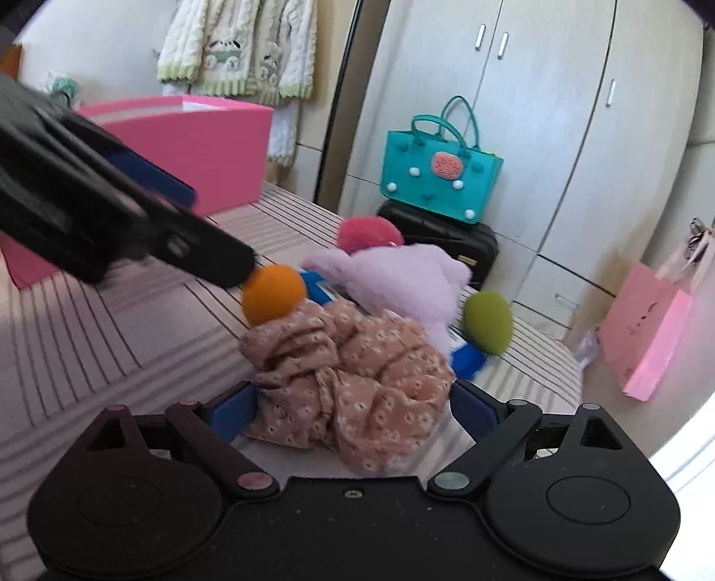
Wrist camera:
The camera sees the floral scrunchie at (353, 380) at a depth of 5 inches.
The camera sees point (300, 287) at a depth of 8 inches.
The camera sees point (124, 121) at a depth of 7 inches.
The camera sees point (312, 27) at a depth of 34 inches.
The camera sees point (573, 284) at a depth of 36 inches.
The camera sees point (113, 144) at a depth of 5 inches.
